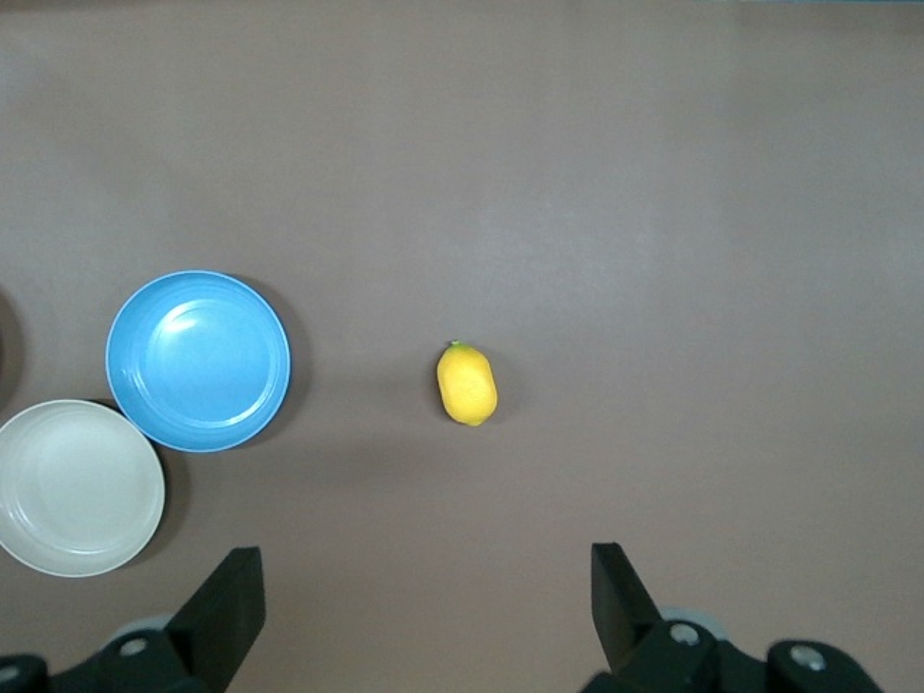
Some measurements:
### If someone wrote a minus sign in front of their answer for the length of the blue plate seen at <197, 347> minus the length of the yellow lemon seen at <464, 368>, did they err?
yes

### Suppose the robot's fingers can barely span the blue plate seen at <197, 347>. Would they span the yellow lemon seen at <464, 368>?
yes

